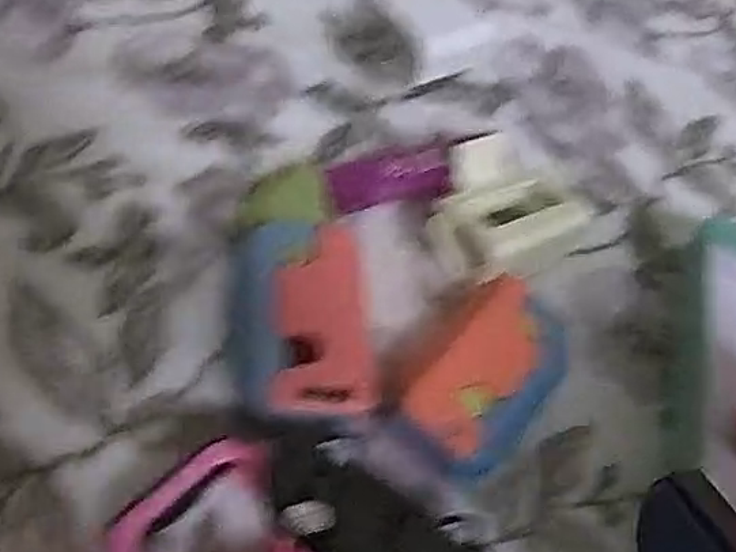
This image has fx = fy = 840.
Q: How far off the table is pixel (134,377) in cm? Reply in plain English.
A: It's 0.0 cm up.
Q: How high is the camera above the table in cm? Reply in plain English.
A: It's 24.1 cm up.
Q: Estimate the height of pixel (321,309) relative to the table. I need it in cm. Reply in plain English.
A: It's 1.8 cm up.
